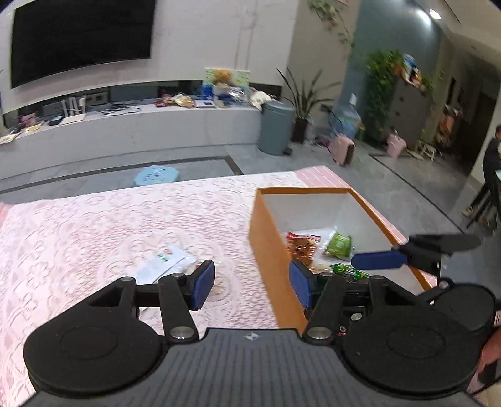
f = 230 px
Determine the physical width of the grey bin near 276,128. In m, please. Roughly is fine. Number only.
0.24
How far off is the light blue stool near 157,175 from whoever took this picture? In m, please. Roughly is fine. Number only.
1.05
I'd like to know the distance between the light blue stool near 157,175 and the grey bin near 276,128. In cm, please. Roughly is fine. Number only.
97
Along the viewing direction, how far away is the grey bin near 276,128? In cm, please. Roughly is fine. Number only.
164
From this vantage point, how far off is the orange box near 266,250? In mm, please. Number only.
361
